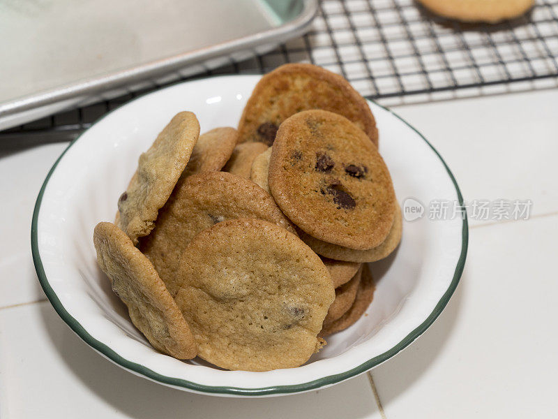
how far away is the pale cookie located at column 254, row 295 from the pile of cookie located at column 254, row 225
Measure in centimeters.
Approximately 3.1 cm.
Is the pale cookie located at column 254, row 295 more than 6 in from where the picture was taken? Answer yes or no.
Yes.
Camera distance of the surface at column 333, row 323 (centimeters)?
Approximately 37.8 cm.
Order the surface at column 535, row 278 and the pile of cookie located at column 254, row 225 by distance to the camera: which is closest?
The pile of cookie located at column 254, row 225 is closer.
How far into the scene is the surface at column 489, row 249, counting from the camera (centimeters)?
The surface at column 489, row 249 sits about 46.4 cm away.
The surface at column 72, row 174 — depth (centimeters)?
38.0 cm from the camera.
